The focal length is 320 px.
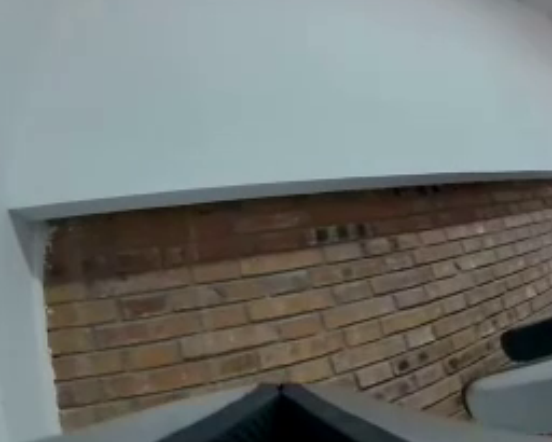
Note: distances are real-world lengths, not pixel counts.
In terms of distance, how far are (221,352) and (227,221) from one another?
337 mm

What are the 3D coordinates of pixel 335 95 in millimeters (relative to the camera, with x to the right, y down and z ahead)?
(177, -376, 929)

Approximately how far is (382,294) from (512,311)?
0.605 meters

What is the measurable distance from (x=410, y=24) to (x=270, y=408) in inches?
63.35

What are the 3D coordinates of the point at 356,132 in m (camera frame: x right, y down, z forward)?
(0.233, -0.256, 0.903)

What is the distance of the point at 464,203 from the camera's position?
1.155 m

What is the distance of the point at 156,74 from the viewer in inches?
30.31

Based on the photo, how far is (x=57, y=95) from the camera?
0.669m

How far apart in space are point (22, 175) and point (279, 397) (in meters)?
0.750

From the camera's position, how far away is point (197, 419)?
76 millimetres

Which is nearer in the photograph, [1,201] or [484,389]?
[484,389]

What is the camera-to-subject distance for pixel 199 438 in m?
0.066

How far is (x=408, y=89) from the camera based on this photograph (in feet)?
3.477

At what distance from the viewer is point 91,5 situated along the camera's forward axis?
79.1 centimetres

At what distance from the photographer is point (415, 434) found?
6.6cm

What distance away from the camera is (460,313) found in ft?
3.175

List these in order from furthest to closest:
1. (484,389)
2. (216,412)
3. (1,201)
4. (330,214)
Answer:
1. (330,214)
2. (1,201)
3. (484,389)
4. (216,412)

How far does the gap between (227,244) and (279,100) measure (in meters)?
0.415

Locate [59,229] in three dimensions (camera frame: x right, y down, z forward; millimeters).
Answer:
(-540, 20, 722)

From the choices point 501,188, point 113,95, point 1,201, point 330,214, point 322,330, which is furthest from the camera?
point 501,188

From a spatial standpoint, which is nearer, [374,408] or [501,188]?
[374,408]

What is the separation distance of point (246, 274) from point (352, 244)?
332 mm
